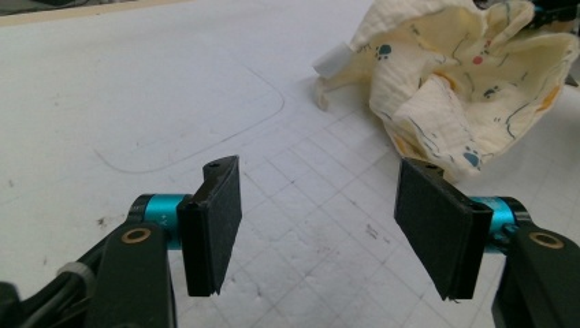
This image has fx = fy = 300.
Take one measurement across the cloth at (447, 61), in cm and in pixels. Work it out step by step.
Actual size ≈ 15.1 cm
Edge pixels: (364, 17), (543, 114)
Apparent size = √((543 - 364)² + (114 - 17)²) = 204 px
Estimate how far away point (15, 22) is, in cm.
27.5
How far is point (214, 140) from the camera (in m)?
0.207
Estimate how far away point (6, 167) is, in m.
0.167
